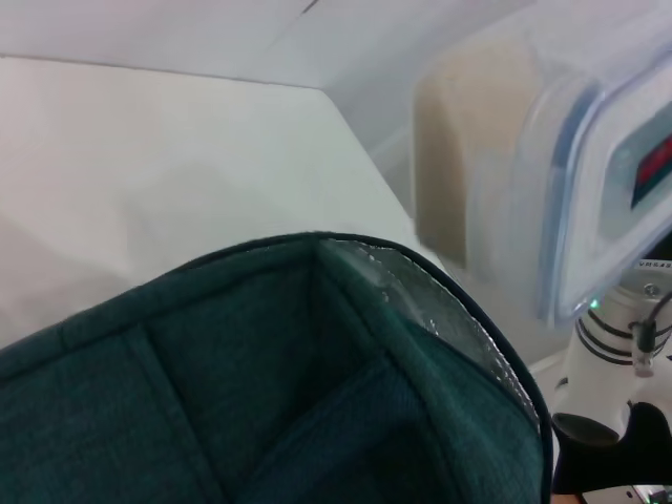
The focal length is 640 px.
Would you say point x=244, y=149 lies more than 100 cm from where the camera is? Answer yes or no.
no
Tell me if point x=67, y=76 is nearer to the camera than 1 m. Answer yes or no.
yes
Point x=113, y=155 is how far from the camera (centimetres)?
48 cm
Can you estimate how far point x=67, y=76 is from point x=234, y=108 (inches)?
8 in
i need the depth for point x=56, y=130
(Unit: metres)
0.45 m
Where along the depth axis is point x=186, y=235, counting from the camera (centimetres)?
50 cm
